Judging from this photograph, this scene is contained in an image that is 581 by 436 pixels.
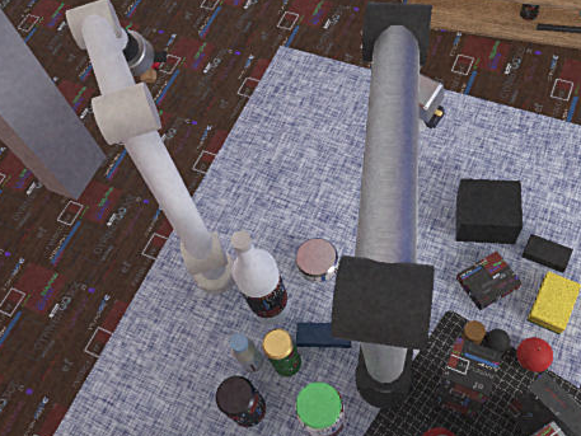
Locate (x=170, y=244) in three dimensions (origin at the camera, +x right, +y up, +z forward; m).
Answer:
(-0.251, -0.056, 1.285)

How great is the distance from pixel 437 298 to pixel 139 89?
67.5 cm

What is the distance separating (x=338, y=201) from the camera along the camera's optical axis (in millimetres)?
1282

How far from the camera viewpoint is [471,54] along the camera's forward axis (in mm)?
2402

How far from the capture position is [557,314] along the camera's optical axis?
108.0 cm

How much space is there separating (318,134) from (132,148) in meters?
0.59

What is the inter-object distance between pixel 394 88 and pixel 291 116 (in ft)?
2.30

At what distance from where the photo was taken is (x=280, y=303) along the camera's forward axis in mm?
1109

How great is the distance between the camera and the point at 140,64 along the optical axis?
115.5 centimetres

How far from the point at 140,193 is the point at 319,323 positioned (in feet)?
4.39

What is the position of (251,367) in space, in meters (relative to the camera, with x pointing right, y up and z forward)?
(-0.072, -0.272, 1.106)

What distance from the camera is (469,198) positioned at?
1.16 meters

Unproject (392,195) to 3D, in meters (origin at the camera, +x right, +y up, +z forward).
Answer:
(0.102, 0.023, 0.611)

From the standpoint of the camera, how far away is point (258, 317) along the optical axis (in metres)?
1.15

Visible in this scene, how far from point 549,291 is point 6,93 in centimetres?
159.8

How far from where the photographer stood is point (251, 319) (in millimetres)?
1185

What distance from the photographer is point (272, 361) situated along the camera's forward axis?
1.03 meters
